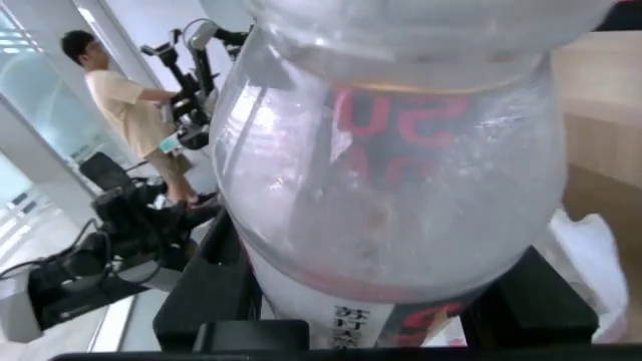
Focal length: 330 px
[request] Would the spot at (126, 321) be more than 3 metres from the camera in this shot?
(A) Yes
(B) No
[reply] (B) No
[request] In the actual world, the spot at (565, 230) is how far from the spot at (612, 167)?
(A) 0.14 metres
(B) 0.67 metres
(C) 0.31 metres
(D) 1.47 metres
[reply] (C) 0.31 metres
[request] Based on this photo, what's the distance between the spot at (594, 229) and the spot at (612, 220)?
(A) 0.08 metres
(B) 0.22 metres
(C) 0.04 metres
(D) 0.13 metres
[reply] (B) 0.22 metres
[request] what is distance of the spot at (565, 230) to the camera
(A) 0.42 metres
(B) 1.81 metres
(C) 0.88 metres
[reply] (A) 0.42 metres
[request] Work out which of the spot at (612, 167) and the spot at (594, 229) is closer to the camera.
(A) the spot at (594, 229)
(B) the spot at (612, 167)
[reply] (A) the spot at (594, 229)
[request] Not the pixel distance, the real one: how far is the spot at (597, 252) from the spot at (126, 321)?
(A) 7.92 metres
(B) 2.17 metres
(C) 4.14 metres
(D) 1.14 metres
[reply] (B) 2.17 metres
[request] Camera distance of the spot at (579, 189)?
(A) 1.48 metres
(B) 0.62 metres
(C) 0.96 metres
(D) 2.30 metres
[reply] (B) 0.62 metres
